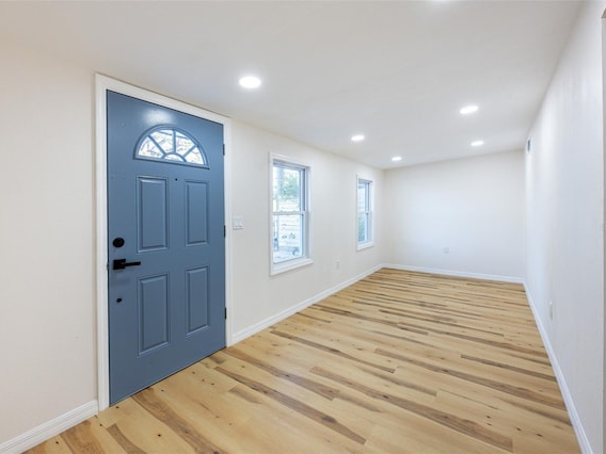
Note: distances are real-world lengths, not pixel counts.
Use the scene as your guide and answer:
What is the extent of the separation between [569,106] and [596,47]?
577 mm

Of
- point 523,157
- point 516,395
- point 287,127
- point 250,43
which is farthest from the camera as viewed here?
point 523,157

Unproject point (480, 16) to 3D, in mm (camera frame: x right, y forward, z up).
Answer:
(933, 1504, 1112)

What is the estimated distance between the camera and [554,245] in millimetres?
2256

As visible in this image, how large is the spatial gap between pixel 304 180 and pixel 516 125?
9.01 feet

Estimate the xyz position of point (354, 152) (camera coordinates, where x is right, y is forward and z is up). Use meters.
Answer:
(0.86, 4.75, 1.25)

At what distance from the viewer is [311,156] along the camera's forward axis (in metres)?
4.14

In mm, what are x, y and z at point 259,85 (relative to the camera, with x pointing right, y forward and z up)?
(-346, 2201, 1114)

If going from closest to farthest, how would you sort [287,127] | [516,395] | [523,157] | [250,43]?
[250,43] < [516,395] < [287,127] < [523,157]

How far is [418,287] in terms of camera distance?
16.7ft

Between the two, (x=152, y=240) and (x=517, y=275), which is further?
(x=517, y=275)

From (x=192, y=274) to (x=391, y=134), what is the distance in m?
2.96

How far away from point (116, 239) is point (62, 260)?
1.09ft

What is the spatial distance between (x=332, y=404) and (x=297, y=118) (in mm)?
2613

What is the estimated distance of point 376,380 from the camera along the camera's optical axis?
89.3 inches

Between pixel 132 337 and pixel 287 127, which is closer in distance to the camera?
pixel 132 337

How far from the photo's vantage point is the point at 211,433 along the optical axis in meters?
1.74

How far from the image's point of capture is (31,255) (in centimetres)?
164

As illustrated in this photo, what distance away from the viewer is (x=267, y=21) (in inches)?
58.7

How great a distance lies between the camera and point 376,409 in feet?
6.35

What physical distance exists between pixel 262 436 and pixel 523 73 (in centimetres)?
314

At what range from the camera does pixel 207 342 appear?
8.76ft

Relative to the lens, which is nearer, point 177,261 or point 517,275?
point 177,261
